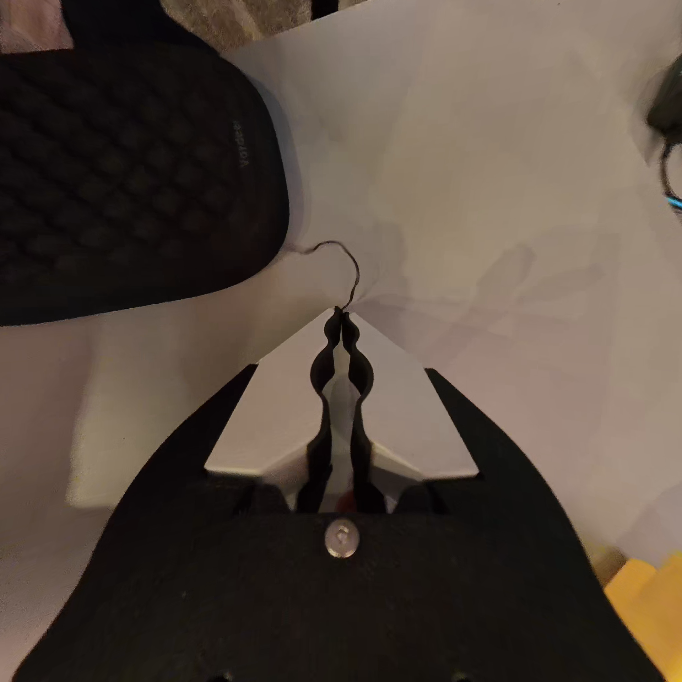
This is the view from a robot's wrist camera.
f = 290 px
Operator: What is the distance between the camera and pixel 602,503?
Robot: ~16.3 cm.
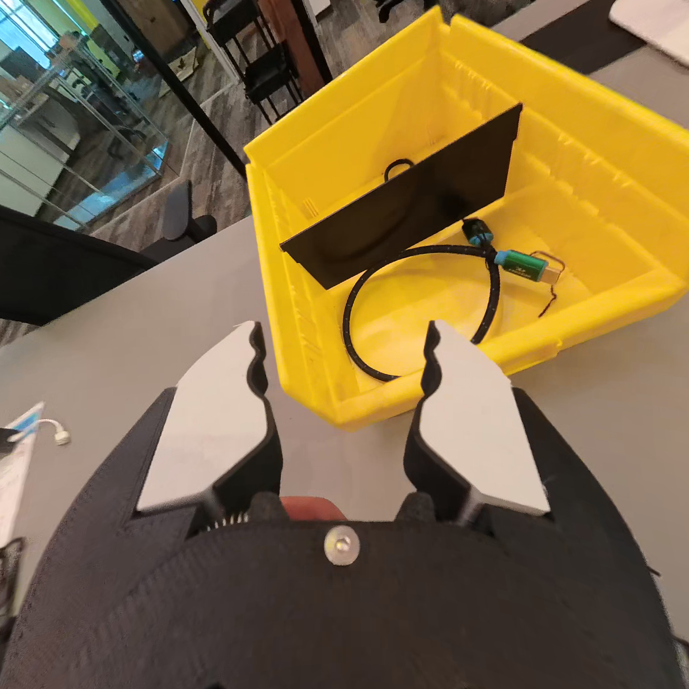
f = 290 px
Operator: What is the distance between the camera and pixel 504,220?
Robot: ~25.6 cm.
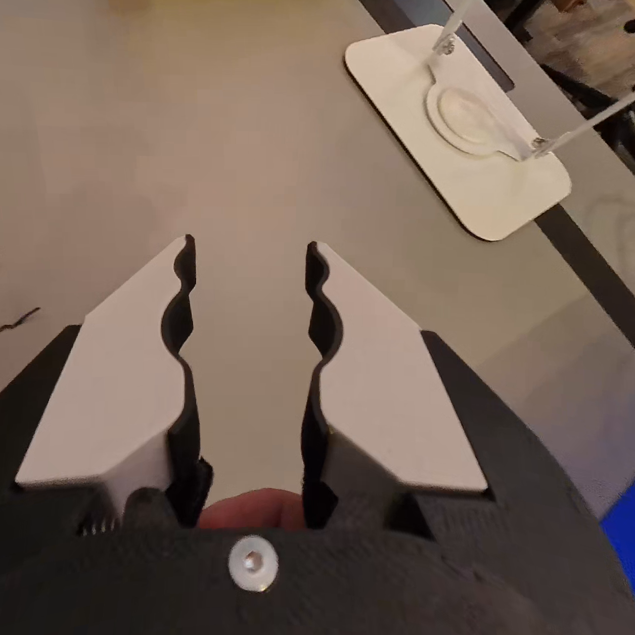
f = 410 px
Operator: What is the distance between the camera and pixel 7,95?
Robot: ~23.1 cm.
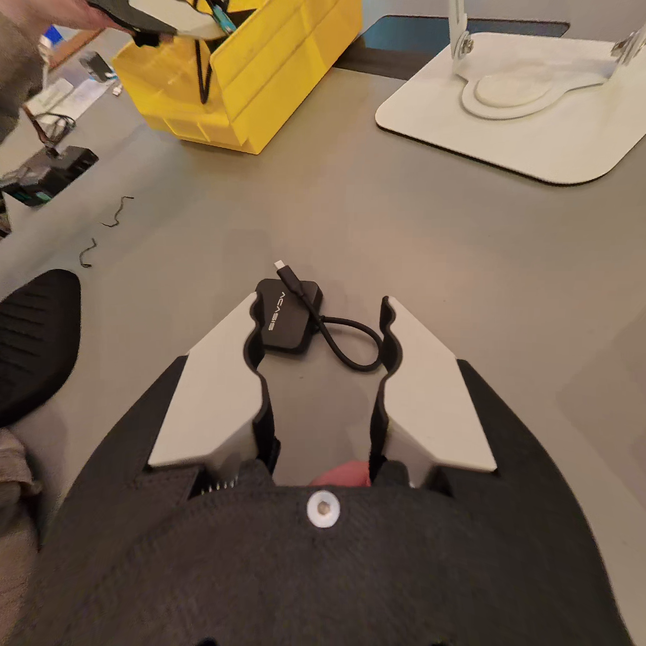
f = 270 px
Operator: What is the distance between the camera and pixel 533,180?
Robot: ~21.9 cm.
